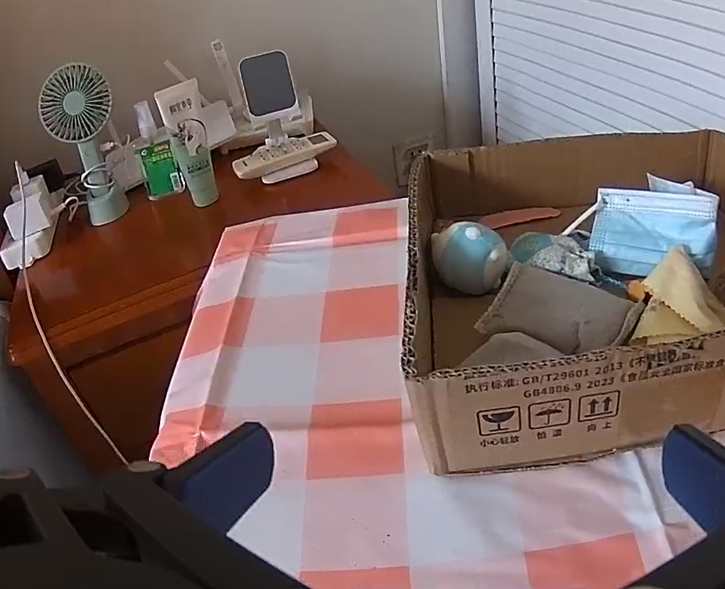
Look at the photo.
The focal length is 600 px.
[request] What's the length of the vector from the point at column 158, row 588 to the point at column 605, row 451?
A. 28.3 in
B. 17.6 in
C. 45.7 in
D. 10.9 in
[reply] D
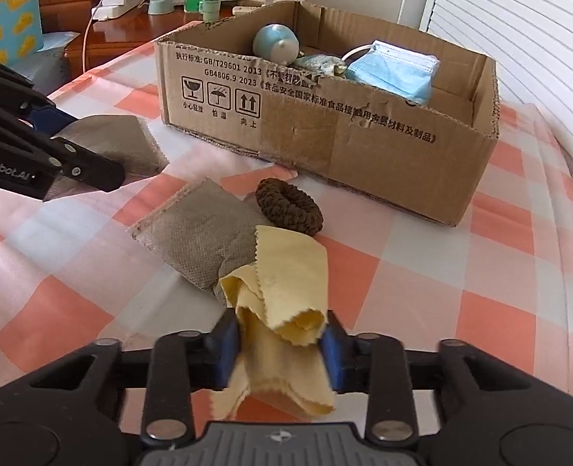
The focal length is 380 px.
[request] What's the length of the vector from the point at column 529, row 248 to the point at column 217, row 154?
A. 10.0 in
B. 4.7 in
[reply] A
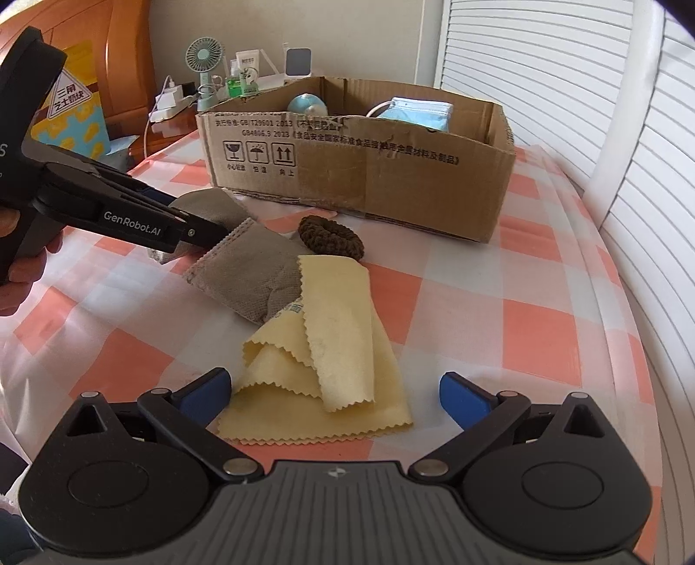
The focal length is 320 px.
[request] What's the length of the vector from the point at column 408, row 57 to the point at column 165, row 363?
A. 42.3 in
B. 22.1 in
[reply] A
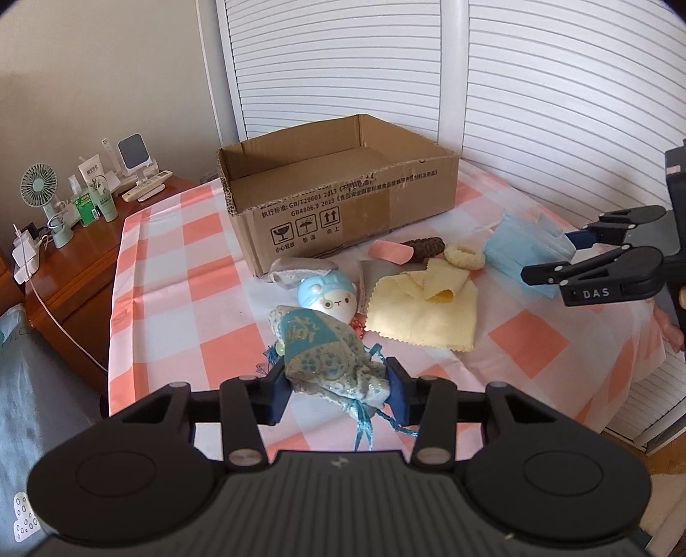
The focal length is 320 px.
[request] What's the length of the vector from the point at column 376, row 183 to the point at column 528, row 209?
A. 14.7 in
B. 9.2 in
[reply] B
